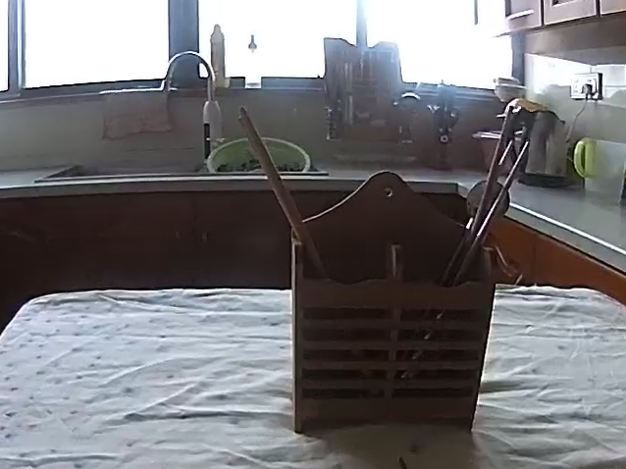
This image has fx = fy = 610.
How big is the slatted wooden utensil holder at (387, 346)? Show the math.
Actual span: about 19.0 cm
Edge pixels: (393, 174), (393, 422)
Apparent span = 422 - 174 = 248 px
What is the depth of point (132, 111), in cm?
199.0
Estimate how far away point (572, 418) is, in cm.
43.8
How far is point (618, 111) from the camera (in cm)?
147.8
